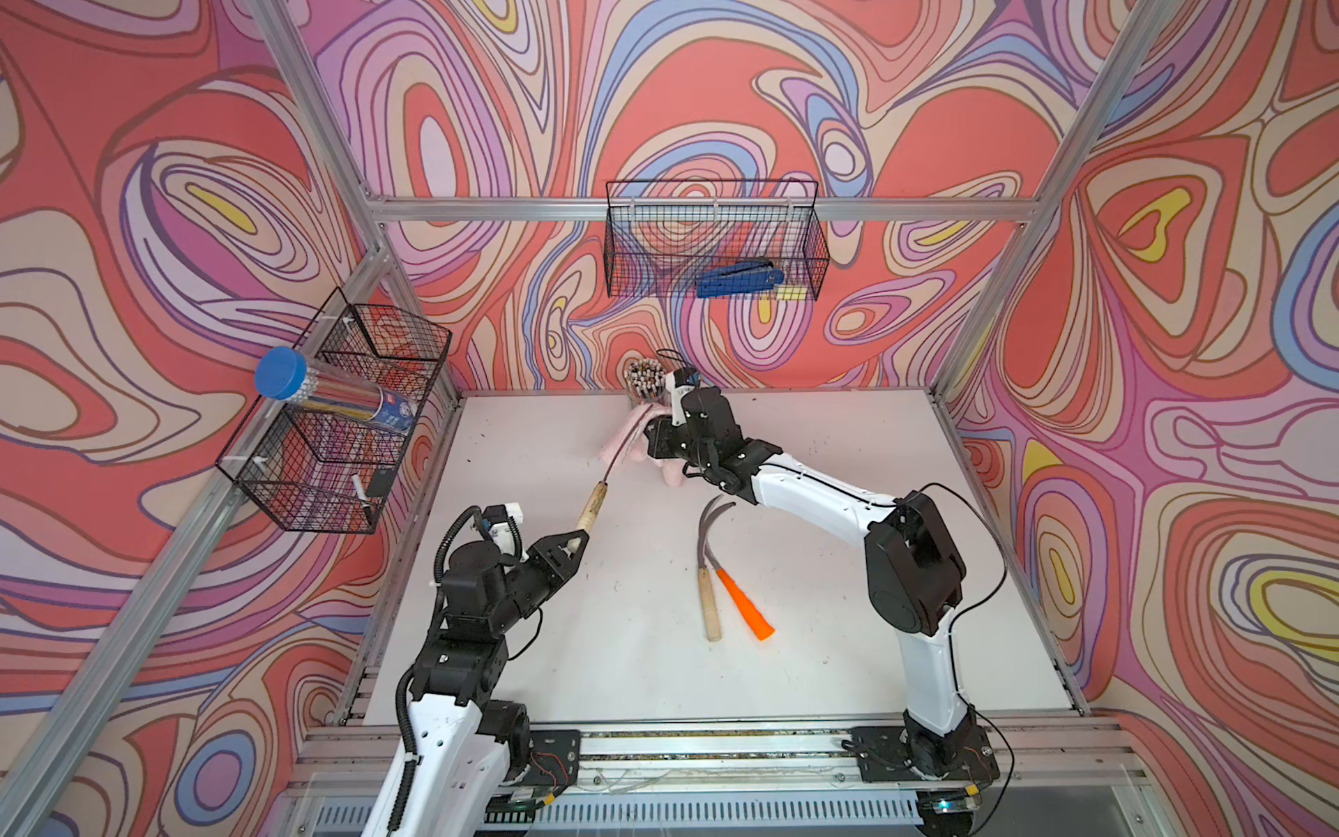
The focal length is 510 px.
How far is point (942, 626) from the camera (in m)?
0.559
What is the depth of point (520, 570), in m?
0.661
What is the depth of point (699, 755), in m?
0.763
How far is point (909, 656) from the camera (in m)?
0.604
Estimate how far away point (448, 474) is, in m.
1.089
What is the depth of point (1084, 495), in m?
0.823
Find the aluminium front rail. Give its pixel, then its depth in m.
(1107, 749), 0.768 m
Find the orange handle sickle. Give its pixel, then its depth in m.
(749, 607), 0.886 m
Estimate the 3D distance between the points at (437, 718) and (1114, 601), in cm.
93.3
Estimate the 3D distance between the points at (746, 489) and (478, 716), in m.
0.402
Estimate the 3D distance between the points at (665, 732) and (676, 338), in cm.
77.3
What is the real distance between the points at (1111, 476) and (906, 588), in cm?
50.5
